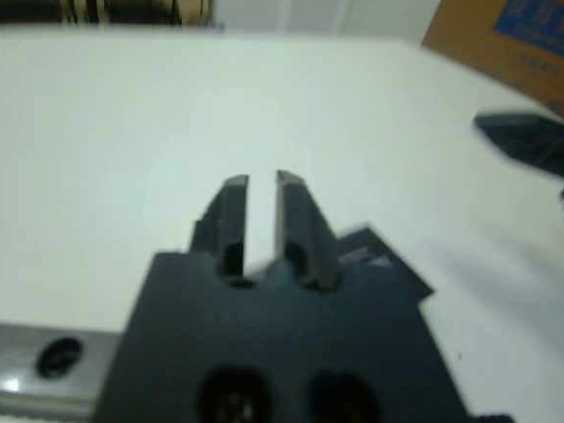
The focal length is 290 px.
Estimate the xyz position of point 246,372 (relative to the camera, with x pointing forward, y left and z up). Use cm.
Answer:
(4.1, 0.5, -2.3)

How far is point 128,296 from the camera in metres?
0.15

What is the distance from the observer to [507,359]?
0.566ft

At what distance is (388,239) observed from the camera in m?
0.22

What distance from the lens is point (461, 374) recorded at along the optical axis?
16.1 cm

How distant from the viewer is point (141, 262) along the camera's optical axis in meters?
0.17

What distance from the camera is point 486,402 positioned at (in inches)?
6.04

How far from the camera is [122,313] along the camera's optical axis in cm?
14.5

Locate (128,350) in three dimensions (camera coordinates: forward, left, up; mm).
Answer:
(41, 23, -21)

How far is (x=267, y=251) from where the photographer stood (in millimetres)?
195

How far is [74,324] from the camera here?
0.14m
